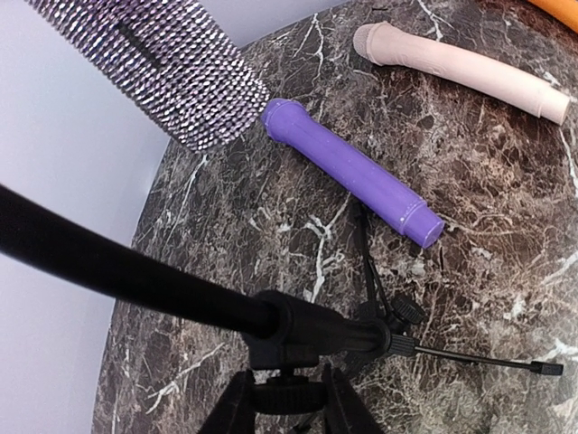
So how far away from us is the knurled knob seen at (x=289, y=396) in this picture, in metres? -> Roughly 0.076m
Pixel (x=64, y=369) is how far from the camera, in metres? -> Roughly 0.393m
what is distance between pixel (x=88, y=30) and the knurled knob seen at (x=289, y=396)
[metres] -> Roughly 0.116m
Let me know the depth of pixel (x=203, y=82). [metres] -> Roughly 0.085m
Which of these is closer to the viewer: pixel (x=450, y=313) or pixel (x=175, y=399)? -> Pixel (x=450, y=313)
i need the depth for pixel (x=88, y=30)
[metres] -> Roughly 0.063m
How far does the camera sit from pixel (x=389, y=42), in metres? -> Roughly 0.267m
